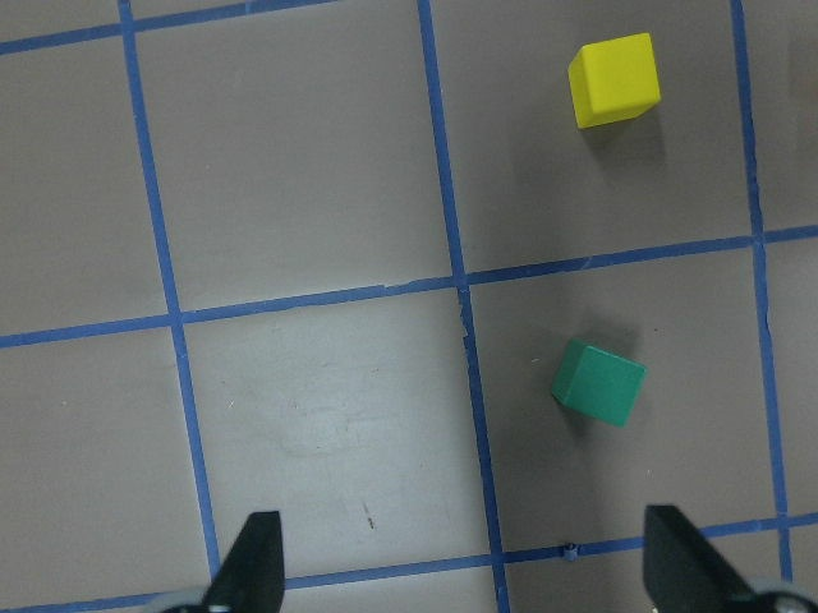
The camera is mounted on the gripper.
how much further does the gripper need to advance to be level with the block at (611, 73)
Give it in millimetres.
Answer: 288 mm
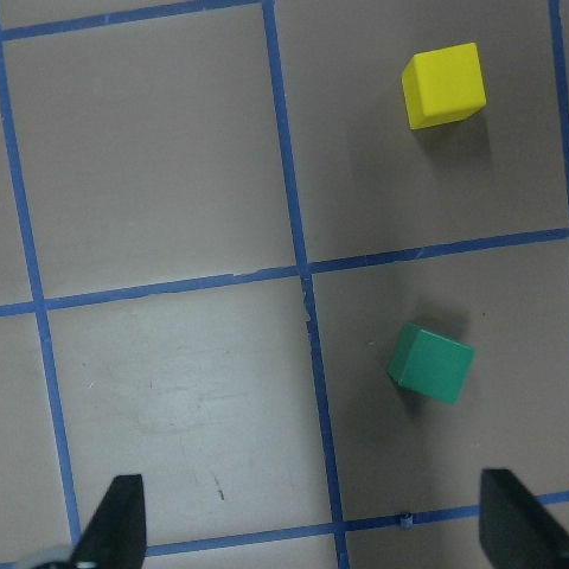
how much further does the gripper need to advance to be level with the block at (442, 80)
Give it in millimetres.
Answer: 292 mm
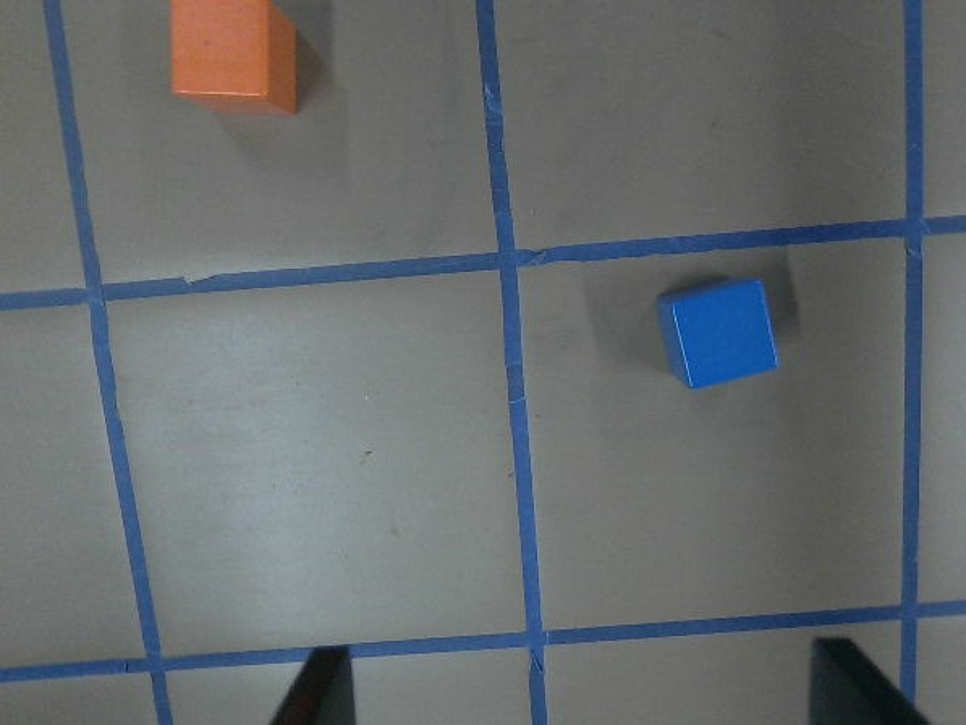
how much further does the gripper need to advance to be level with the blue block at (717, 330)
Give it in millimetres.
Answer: 245 mm
